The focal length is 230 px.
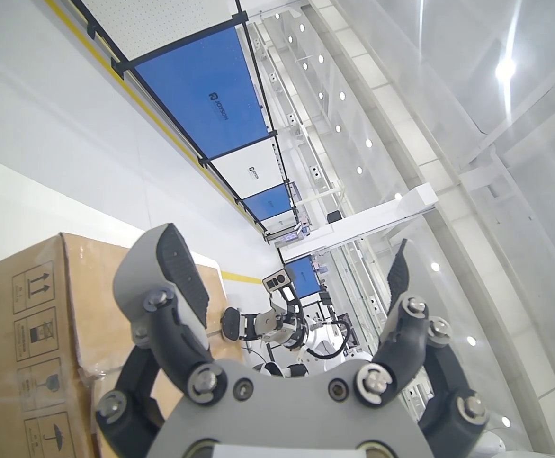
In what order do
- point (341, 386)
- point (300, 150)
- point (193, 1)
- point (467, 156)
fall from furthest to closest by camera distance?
point (300, 150), point (467, 156), point (193, 1), point (341, 386)

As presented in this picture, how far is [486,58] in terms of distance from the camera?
3.228 meters

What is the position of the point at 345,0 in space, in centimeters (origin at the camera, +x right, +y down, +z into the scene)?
(168.2, -574.2, 525.2)

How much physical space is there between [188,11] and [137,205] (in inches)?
60.15

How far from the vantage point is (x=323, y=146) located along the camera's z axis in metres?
7.255

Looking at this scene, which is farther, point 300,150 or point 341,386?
point 300,150

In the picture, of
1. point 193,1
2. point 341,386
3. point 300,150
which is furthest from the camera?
point 300,150

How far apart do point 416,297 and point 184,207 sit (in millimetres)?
2478

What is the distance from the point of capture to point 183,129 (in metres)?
2.656

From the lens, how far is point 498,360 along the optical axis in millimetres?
4492

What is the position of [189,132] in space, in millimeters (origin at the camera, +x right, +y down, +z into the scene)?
(-1050, -1155, 2729)

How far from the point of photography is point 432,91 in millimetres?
4371

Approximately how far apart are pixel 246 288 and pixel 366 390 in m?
3.342

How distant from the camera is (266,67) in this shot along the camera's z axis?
7.033m

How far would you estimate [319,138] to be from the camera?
284.93 inches

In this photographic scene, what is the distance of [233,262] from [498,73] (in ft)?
16.966

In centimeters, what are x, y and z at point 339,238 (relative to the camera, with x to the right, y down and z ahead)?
(172.2, 26.3, 614.6)

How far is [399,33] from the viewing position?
4413 millimetres

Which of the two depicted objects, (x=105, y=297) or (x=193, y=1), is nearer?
(x=105, y=297)

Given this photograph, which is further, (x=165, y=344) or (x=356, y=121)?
(x=356, y=121)

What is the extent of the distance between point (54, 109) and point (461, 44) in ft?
18.499

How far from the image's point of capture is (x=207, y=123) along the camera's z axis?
105.60 inches

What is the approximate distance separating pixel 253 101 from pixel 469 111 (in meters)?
4.196
